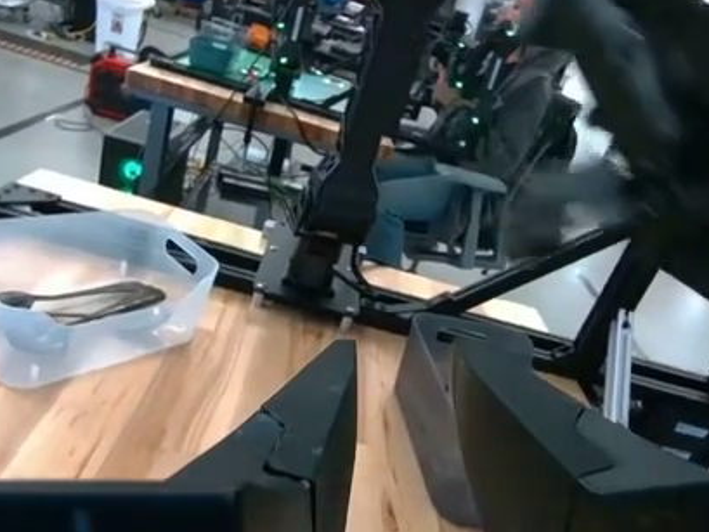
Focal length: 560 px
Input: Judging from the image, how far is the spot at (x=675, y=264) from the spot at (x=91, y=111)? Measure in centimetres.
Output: 407.9 centimetres
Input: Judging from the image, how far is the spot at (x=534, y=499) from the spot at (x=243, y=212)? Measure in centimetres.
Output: 256.0 centimetres
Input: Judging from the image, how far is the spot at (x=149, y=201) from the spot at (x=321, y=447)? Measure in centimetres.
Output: 79.1 centimetres
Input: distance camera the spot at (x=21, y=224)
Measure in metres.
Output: 0.528 metres
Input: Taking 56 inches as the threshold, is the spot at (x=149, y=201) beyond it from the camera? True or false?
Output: false
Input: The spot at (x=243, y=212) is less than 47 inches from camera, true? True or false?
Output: false
